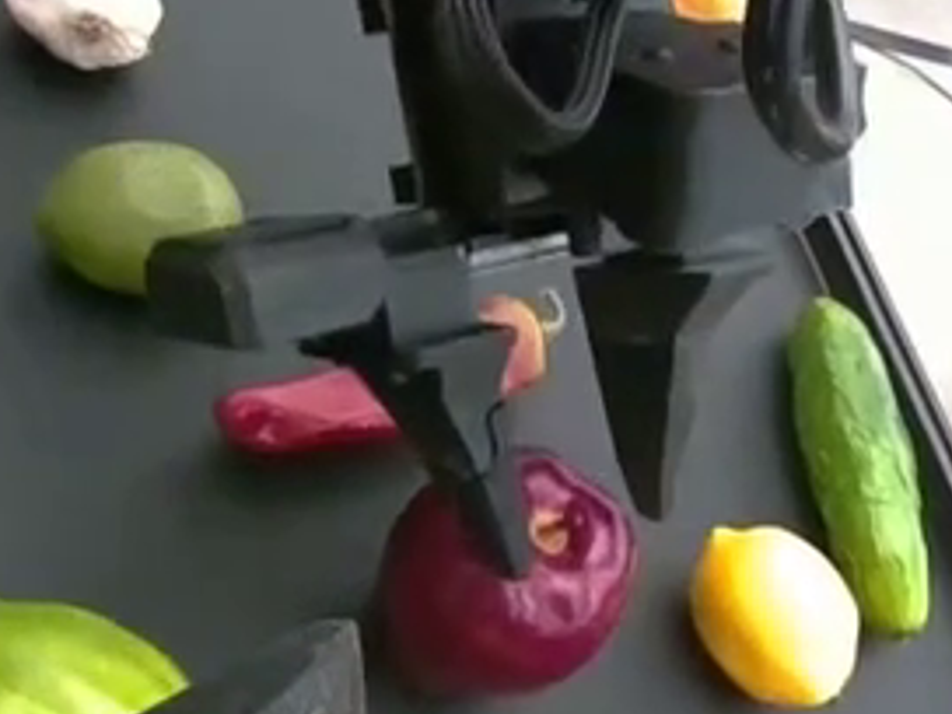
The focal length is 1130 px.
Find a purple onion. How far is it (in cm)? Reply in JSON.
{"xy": [491, 635], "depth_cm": 30.9}
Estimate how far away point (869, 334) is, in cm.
55.0
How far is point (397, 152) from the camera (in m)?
0.467
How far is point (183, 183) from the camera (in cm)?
35.1
